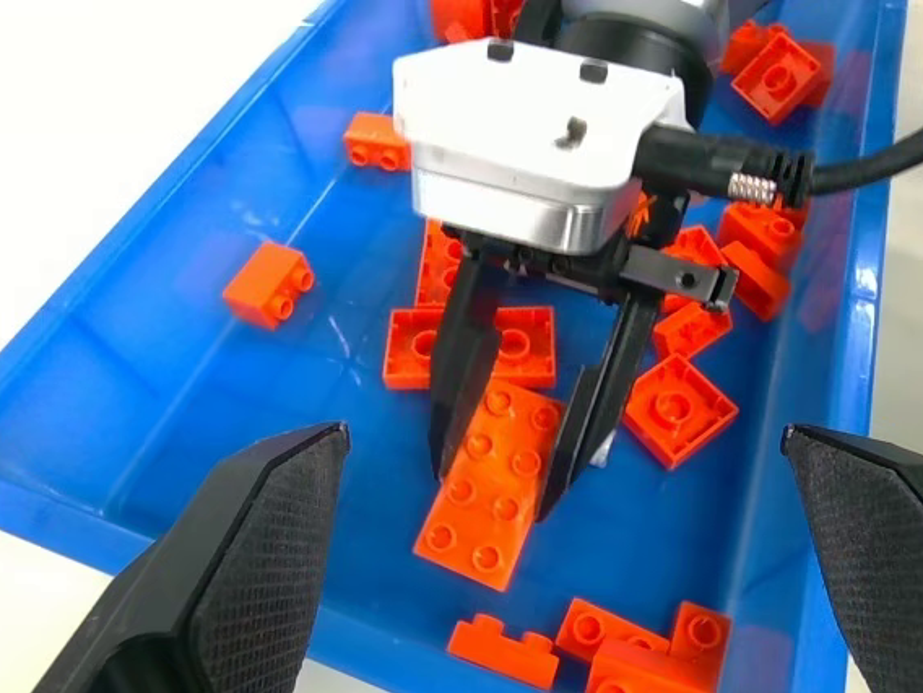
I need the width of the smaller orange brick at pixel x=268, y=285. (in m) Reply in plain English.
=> A gripper closing on the smaller orange brick at pixel x=268, y=285 needs an opening of about 0.024 meters.
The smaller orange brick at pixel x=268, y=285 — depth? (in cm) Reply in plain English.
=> From the viewpoint of this photo, the smaller orange brick at pixel x=268, y=285 is 23.7 centimeters away.
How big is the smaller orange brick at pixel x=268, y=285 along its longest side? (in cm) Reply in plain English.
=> The span of the smaller orange brick at pixel x=268, y=285 along its longest direction is 3.3 centimeters.
